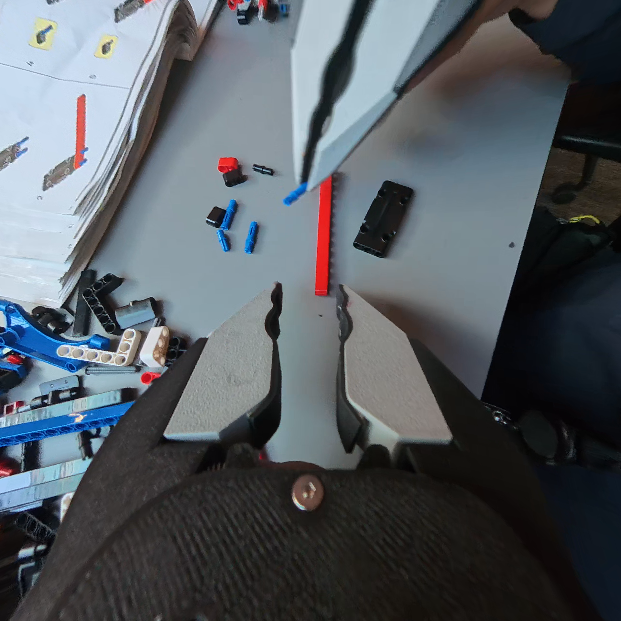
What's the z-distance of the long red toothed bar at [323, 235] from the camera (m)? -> approximately 0.181 m
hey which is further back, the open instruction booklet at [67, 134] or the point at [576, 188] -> the point at [576, 188]
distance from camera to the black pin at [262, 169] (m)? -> approximately 0.201 m
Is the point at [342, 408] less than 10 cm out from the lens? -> yes
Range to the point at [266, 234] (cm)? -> approximately 19.1 cm
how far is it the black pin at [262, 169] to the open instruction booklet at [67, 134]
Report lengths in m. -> approximately 0.158 m
